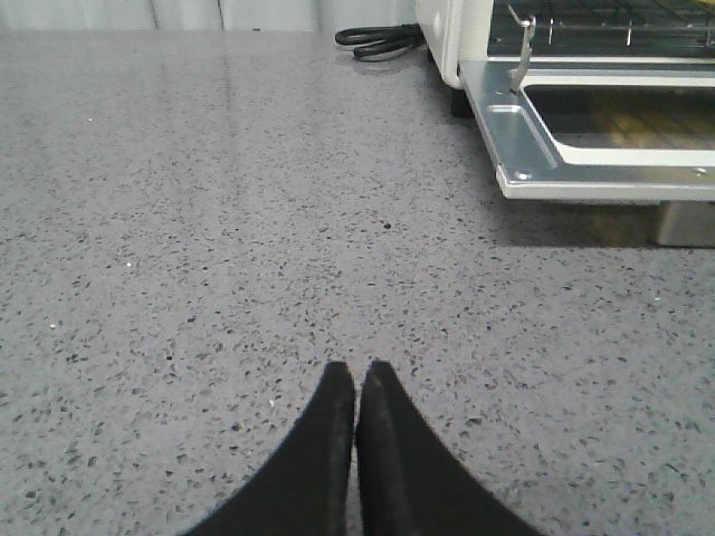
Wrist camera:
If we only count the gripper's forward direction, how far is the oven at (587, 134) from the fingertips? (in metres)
0.258 m.
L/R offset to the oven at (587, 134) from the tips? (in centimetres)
Right by 15.0 cm.
